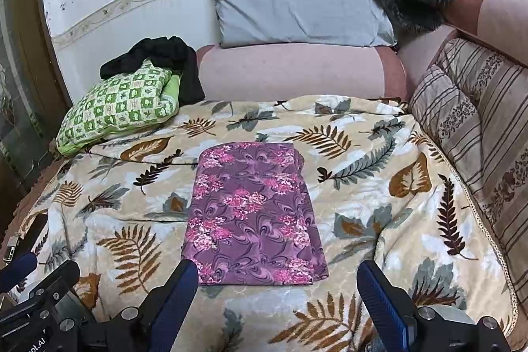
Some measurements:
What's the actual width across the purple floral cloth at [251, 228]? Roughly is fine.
21 cm

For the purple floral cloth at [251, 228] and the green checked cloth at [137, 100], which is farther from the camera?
The green checked cloth

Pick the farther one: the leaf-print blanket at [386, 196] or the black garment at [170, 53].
The black garment

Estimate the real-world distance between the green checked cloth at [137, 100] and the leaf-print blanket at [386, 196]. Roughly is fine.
75 cm

